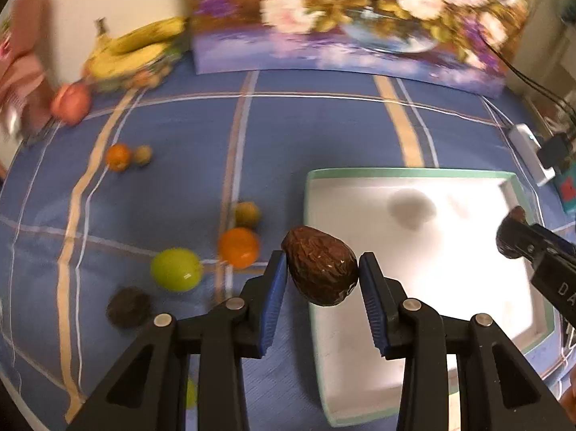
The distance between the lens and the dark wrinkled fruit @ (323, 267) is 4.1 in.
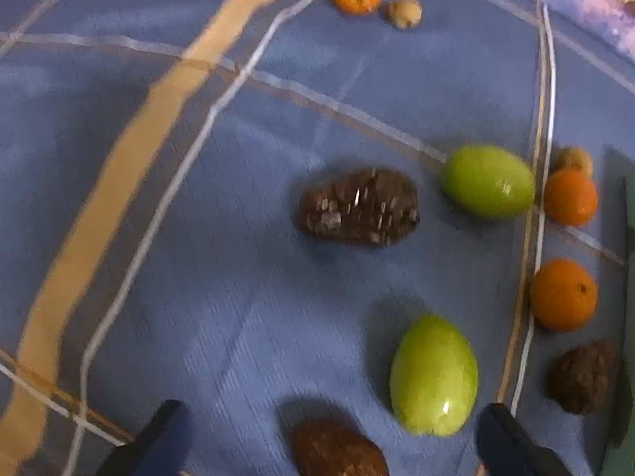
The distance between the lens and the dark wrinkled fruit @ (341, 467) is 5.4 in.
